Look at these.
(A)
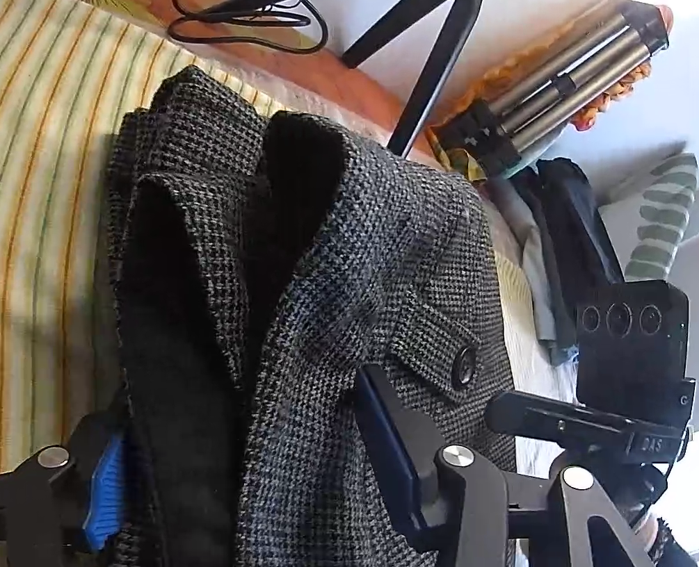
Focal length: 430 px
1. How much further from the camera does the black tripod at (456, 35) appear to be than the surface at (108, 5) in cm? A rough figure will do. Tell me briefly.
The black tripod at (456, 35) sits 6 cm further back.
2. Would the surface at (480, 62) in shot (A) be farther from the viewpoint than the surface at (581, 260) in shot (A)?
nope
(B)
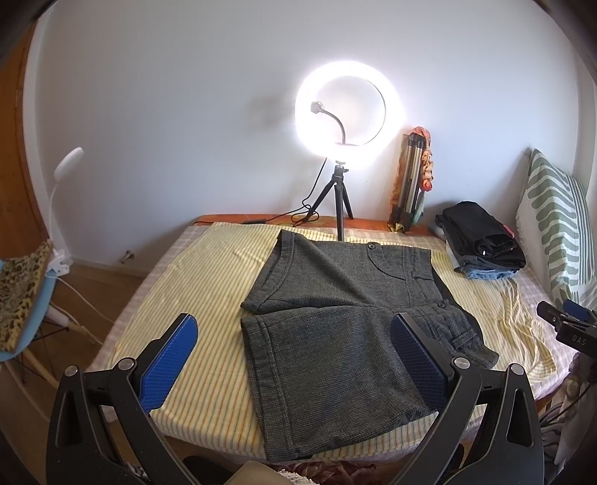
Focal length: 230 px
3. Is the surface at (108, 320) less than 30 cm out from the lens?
nope
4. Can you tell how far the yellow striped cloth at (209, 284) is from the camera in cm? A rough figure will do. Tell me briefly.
Maybe 45 cm.
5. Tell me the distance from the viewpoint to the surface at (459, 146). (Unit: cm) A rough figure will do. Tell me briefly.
The surface at (459, 146) sits about 53 cm away.
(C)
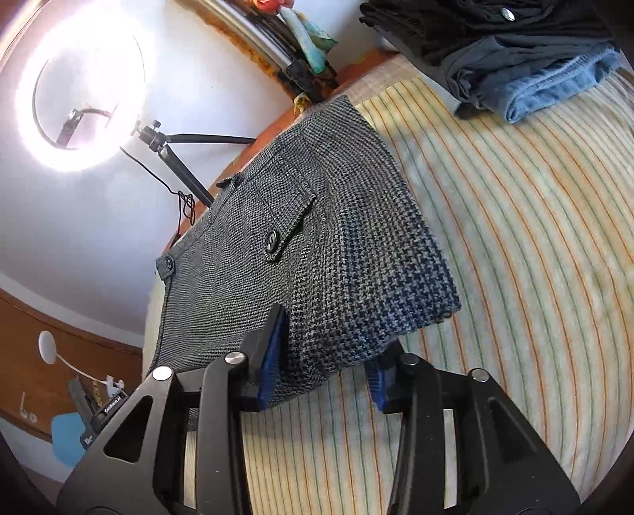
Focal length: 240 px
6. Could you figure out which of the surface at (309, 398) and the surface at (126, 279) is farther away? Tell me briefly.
Looks like the surface at (126, 279).
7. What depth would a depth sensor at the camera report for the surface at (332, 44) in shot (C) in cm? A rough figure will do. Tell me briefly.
Its depth is about 24 cm.
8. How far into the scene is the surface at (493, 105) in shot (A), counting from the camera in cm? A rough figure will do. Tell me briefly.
It's roughly 39 cm from the lens.
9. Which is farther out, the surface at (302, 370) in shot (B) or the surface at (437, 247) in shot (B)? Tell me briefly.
The surface at (437, 247) in shot (B) is further away.
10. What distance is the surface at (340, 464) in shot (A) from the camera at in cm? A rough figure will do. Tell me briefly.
It's 11 cm away.
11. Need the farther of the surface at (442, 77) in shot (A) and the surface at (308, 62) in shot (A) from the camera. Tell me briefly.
The surface at (308, 62) in shot (A), it's more distant.
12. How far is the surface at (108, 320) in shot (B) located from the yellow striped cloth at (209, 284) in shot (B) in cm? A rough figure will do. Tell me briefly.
Somewhere around 77 cm.
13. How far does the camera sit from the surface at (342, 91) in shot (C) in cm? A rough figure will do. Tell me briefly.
Close to 24 cm.
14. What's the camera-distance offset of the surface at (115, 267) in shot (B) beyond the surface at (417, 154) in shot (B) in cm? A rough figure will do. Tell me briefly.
The surface at (115, 267) in shot (B) is farther by 46 cm.
